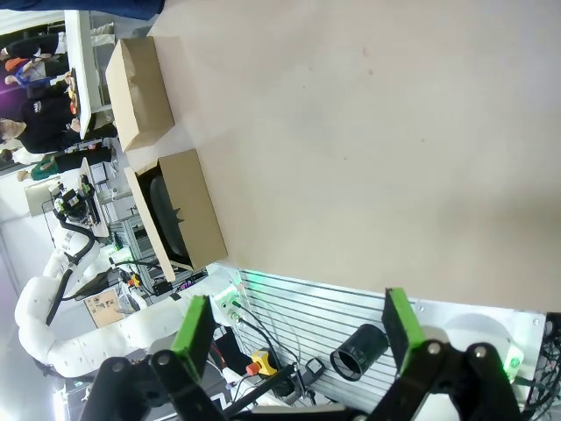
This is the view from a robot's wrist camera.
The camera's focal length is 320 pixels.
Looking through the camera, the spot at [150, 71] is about 62.2 cm away.
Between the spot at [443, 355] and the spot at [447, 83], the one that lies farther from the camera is the spot at [447, 83].
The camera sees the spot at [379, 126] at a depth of 31.5 cm.
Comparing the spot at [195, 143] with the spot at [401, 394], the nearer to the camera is the spot at [401, 394].
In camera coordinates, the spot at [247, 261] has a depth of 61.8 cm.
